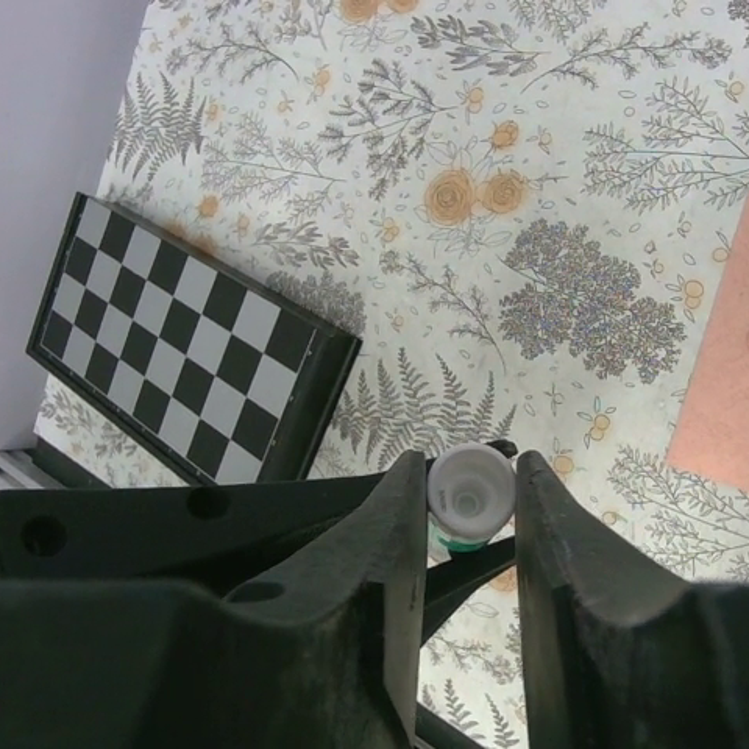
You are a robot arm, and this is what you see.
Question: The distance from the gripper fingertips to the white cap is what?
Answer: 5 millimeters.

